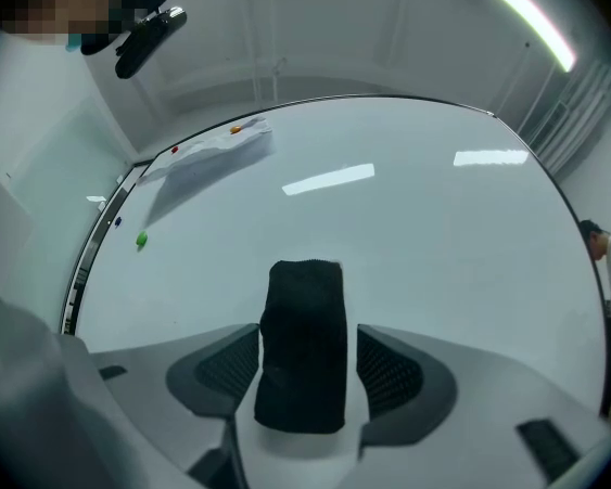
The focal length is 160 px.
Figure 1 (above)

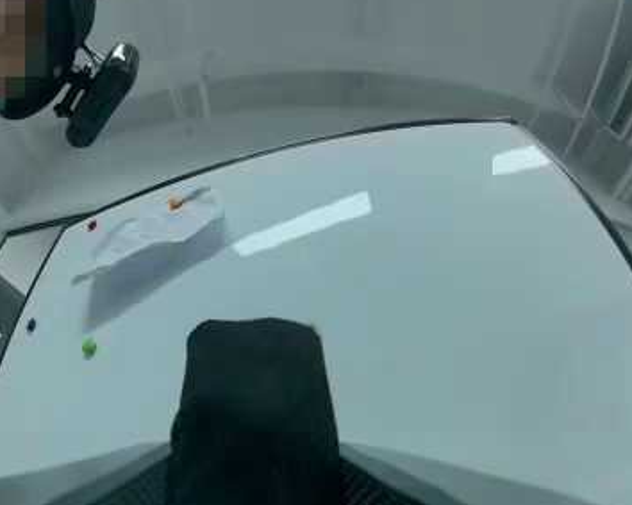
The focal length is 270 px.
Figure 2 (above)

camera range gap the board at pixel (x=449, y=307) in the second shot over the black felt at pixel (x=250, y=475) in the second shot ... 226 mm
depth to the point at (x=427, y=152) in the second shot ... 504 mm
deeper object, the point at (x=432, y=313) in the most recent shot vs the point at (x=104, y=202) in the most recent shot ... the point at (x=104, y=202) in the most recent shot
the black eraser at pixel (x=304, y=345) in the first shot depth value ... 97 mm
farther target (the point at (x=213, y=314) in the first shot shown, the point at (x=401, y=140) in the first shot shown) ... the point at (x=401, y=140) in the first shot shown
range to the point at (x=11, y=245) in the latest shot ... 1168 mm
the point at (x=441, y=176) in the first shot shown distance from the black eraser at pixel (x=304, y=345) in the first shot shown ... 239 mm
